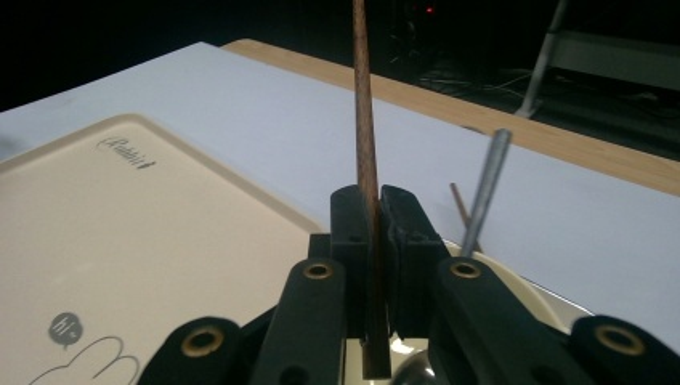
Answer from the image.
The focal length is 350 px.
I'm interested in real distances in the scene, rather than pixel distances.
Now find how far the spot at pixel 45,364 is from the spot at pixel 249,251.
The distance is about 15.1 cm.

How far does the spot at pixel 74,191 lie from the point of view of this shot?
That's 36.4 cm.

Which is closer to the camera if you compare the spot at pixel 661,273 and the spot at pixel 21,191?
Looks like the spot at pixel 661,273.

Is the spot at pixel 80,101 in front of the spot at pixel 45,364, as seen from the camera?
No.

